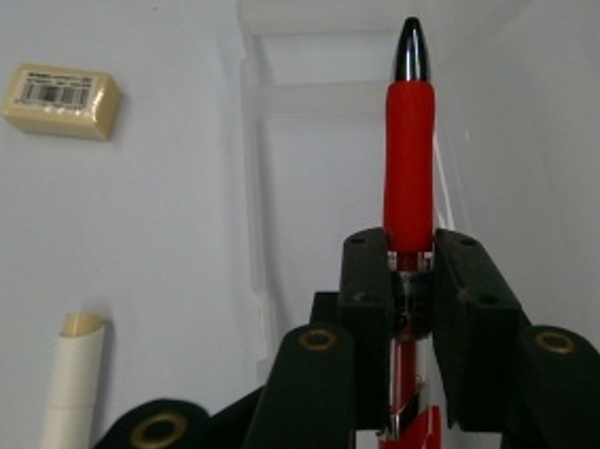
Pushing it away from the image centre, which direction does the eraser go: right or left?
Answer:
Left.
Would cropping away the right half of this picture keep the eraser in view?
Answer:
Yes.
